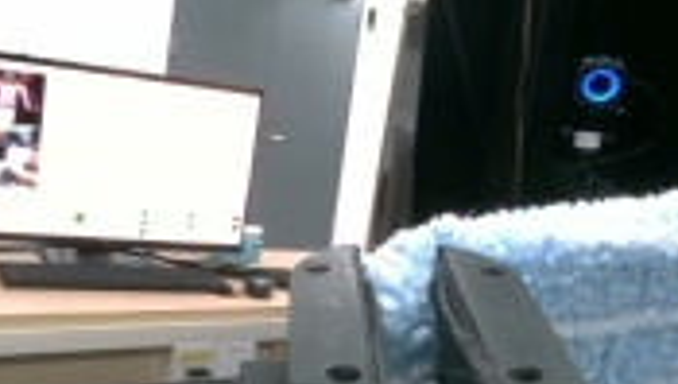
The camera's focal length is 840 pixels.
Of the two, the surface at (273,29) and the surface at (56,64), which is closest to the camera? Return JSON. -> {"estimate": "surface at (56,64)"}
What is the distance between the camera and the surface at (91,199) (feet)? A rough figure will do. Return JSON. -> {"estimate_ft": 6}
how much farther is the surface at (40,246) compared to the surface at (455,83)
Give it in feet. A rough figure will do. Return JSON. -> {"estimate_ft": 1}
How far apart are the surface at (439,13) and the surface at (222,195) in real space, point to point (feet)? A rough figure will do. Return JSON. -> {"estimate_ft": 2}
